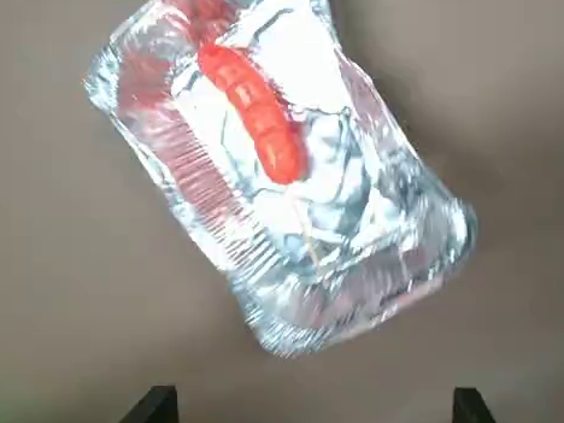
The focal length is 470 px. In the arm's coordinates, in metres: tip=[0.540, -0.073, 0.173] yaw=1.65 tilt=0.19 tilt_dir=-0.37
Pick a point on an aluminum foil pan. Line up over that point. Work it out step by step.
Aluminum foil pan: pixel (353, 238)
Spot straight below the gripper: (356, 242)
Error right in the picture ≈ -0.002 m
Error up in the picture ≈ 0.003 m
Picture right, in the arm's axes = (cos(yaw), sin(yaw)) = (cos(1.65), sin(1.65)) = (-0.079, 0.997)
Picture up, in the arm's axes = (-sin(yaw), cos(yaw)) = (-0.997, -0.079)
Move = error right · picture right + error up · picture up = -0.002 · (-0.079, 0.997) + 0.003 · (-0.997, -0.079) = (-0.003, -0.002) m
Target = tip + move = (0.540, -0.073) + (-0.003, -0.002) = (0.537, -0.075) m
Length of the move = √((-0.003)² + (-0.002)²) = 0.004 m
Lined up before the move (within 0.02 m)? 0.004 < 0.02, so yes
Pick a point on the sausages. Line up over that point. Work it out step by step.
Sausages: pixel (251, 111)
Spot straight below the gripper: (356, 242)
Error right in the picture ≈ -0.066 m
Error up in the picture ≈ 0.088 m
Picture right, in the arm's axes = (cos(yaw), sin(yaw)) = (cos(1.65), sin(1.65)) = (-0.079, 0.997)
Picture up, in the arm's axes = (-sin(yaw), cos(yaw)) = (-0.997, -0.079)
Move = error right · picture right + error up · picture up = -0.066 · (-0.079, 0.997) + 0.088 · (-0.997, -0.079) = (-0.083, -0.073) m
Target = tip + move = (0.540, -0.073) + (-0.083, -0.073) = (0.457, -0.146) m
Length of the move = √((-0.083)² + (-0.073)²) = 0.111 m
Lined up before the move (within 0.02 m)? 0.111 ≥ 0.02, so no
